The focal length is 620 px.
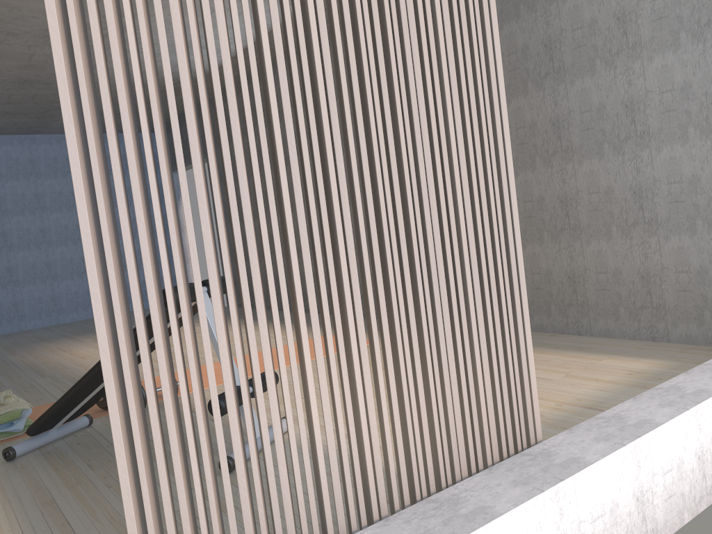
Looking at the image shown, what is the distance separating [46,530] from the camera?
211 cm

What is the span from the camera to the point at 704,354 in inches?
127

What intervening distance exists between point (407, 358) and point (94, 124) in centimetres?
82

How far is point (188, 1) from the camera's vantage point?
1.13m

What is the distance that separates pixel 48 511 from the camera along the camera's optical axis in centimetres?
228

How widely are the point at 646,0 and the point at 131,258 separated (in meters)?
3.39

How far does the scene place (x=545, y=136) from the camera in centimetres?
404

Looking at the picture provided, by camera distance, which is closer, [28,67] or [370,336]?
[370,336]

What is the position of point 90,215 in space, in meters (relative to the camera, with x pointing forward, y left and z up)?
(1.04, 0.45, 0.09)

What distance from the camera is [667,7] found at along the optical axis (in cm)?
331

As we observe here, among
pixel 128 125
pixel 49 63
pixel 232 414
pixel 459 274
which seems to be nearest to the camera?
pixel 128 125

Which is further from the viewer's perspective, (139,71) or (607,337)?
(607,337)

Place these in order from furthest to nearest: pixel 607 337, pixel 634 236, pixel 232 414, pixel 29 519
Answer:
1. pixel 607 337
2. pixel 634 236
3. pixel 29 519
4. pixel 232 414

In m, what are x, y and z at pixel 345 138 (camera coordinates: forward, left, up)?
(1.38, 0.02, 0.29)

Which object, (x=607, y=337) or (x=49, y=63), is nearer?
(x=607, y=337)

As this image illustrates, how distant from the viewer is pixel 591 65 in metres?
3.71

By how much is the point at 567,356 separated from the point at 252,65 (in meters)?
2.89

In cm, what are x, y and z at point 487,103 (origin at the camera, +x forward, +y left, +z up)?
(160, -34, 42)

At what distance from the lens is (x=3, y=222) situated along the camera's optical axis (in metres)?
8.64

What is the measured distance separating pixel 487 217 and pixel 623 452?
2.27 ft

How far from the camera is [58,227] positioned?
9056mm

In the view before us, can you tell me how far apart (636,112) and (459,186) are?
2508 mm

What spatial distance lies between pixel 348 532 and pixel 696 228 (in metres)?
2.61
